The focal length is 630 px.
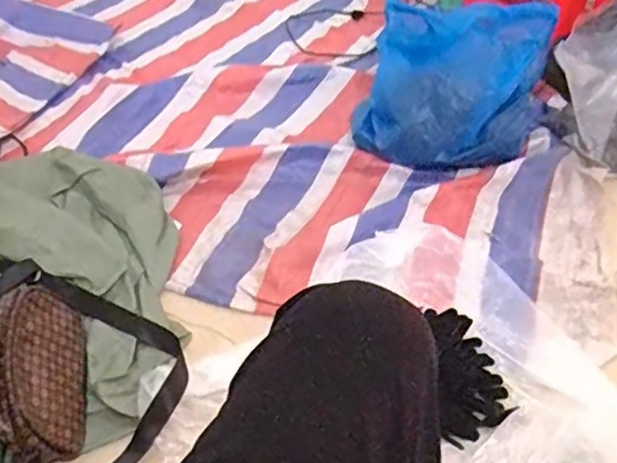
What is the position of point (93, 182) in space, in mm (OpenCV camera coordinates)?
(-387, -88, 1119)

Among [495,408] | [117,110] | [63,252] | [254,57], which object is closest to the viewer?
[495,408]

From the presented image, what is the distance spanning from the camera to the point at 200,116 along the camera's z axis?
1.35 m

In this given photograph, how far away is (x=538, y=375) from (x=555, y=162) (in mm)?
504

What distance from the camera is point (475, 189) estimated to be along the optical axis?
3.706 ft

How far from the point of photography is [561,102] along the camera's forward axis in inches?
53.78

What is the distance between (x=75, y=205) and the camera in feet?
3.70

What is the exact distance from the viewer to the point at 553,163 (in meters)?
1.25

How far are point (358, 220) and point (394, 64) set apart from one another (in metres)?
0.33

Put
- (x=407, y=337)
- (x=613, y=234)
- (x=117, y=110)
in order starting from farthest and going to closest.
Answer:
(x=117, y=110) → (x=613, y=234) → (x=407, y=337)

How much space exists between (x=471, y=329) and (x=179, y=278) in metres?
0.47

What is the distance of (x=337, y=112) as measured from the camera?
1367 mm

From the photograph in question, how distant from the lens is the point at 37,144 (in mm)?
1297

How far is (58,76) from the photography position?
1.49 m

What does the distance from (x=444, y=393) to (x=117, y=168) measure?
711 millimetres

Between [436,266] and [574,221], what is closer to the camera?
[436,266]

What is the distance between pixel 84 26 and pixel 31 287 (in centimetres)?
113.4

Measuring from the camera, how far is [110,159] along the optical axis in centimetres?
118.2

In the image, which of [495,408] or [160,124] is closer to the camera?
[495,408]

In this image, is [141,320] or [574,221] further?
[574,221]

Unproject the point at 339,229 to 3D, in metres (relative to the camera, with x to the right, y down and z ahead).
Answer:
(0.052, -0.003, 1.082)

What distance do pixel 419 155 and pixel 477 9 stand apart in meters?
0.30

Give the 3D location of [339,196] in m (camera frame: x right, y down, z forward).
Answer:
(0.058, -0.066, 1.203)
